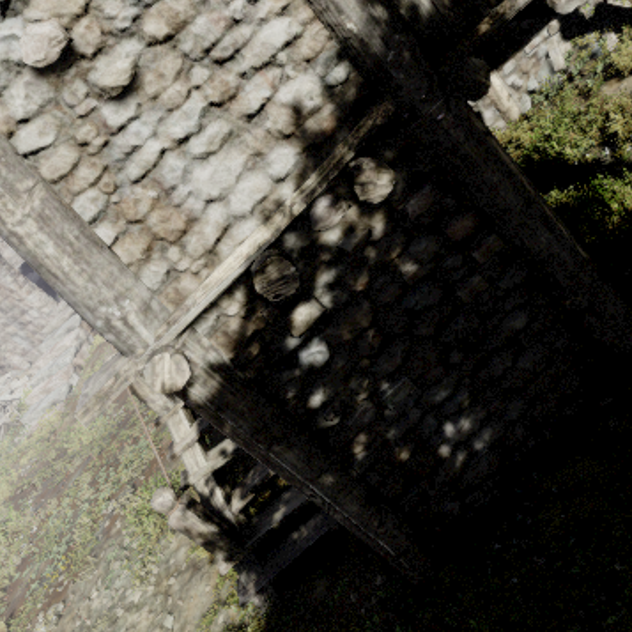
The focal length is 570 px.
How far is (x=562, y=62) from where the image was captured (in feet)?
27.8

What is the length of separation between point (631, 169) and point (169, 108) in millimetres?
5436

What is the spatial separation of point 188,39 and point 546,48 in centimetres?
738

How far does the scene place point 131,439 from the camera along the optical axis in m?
14.1

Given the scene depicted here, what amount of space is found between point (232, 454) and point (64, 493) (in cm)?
848

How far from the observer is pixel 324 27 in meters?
3.70

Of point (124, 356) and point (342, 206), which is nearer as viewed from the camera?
point (342, 206)

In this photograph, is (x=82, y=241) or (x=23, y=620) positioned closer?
(x=82, y=241)

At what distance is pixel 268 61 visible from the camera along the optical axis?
12.3ft

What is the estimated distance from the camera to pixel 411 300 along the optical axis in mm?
4541

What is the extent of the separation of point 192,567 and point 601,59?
985 cm

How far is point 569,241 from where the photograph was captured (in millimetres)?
4486

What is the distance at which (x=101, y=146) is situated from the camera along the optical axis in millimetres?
3786

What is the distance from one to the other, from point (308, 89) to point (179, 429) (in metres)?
6.06

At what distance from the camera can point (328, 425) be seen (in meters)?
4.81

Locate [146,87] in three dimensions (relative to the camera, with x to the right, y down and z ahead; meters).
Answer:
(-1.14, -1.54, 3.70)

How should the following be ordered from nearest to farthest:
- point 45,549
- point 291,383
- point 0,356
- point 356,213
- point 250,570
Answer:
point 356,213
point 291,383
point 250,570
point 45,549
point 0,356

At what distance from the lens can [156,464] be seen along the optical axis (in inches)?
485

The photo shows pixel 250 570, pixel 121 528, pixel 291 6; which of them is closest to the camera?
pixel 291 6

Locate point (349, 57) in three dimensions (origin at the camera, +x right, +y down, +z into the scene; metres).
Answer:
(0.24, -1.82, 3.78)

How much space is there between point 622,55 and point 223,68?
643cm

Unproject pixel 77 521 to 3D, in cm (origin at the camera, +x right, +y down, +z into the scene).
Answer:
(-507, 429, 1307)

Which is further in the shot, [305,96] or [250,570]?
[250,570]
